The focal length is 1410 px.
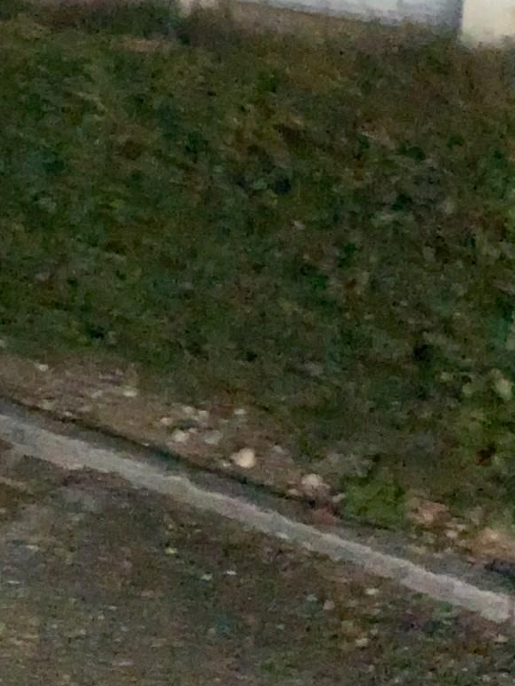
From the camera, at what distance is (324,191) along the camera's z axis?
2451 millimetres

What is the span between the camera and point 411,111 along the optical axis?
233cm

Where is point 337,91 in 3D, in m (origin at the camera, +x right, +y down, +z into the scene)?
(0.14, -0.44, 2.47)

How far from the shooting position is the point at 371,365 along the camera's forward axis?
2.56 metres

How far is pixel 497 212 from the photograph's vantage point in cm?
228

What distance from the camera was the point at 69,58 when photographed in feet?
9.04

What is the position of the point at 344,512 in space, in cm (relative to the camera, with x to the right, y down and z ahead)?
(16, 31, 269)

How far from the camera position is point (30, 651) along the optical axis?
7.66ft

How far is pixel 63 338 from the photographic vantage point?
2941mm

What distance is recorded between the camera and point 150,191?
2.66 metres

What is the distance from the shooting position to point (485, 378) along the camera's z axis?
2.43m

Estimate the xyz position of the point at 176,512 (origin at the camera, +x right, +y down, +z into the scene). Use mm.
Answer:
(-151, 315, 2695)
